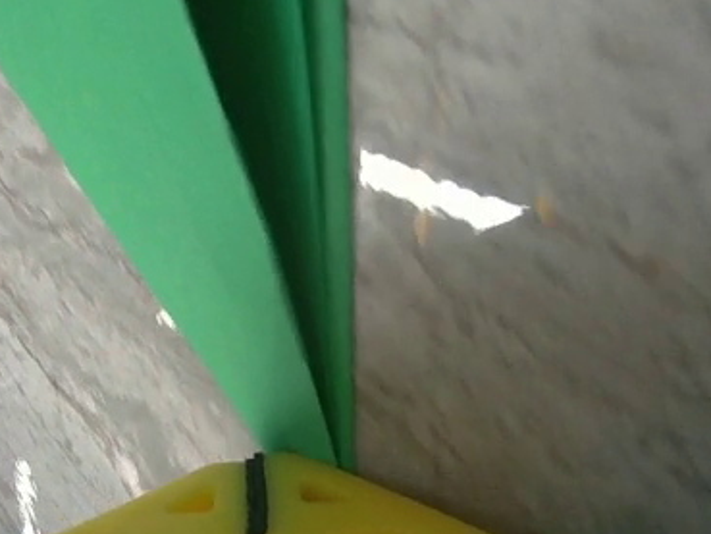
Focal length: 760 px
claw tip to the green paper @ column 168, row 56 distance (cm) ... 5
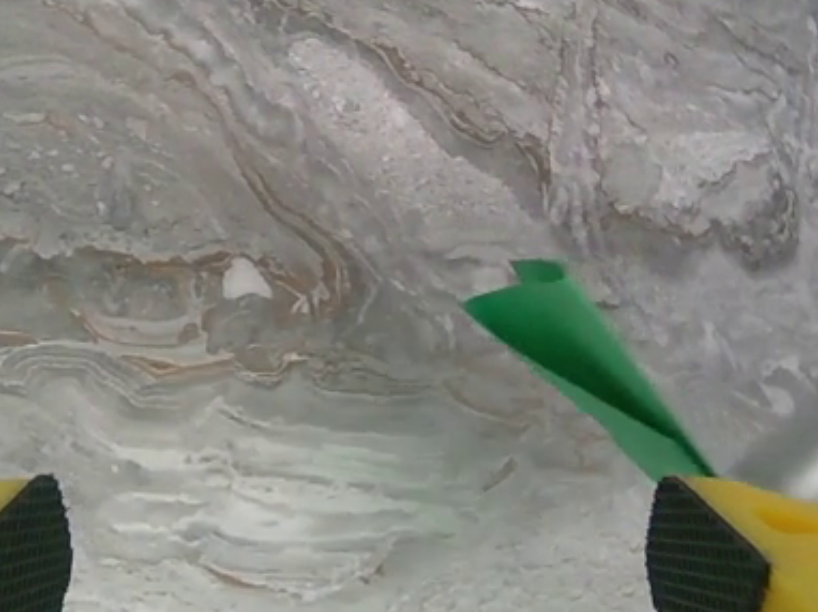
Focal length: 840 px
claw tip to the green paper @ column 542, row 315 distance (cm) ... 22
